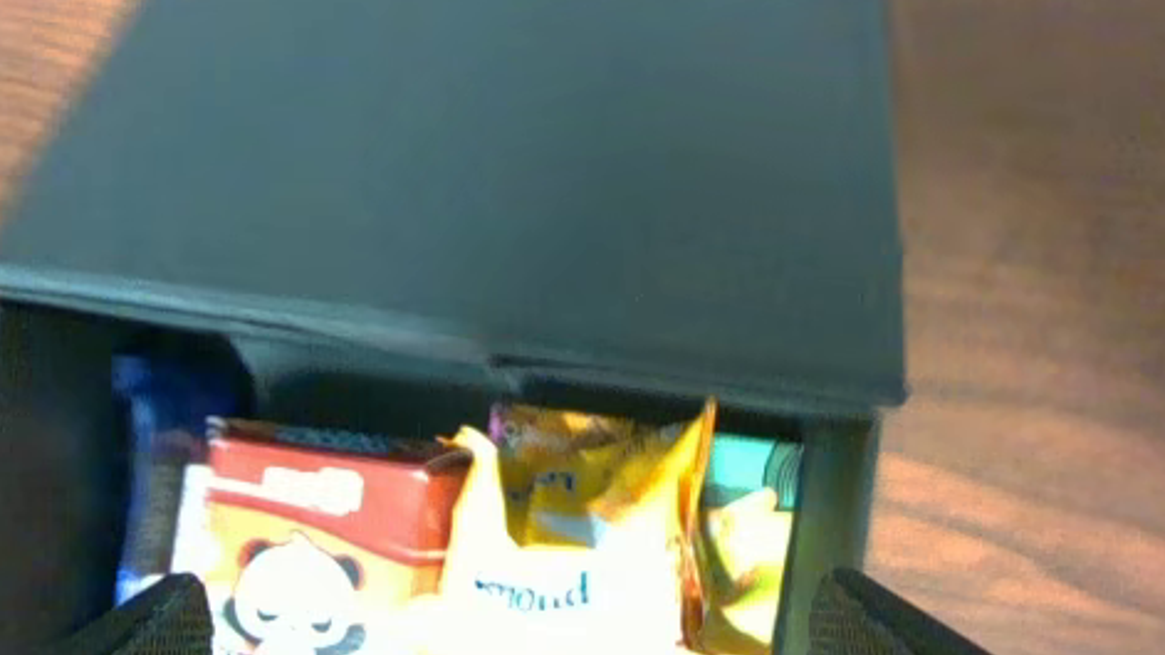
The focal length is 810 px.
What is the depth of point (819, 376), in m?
0.152
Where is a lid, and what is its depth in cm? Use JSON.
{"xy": [476, 129], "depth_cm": 18.3}
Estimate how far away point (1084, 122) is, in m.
0.222
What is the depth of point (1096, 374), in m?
0.217
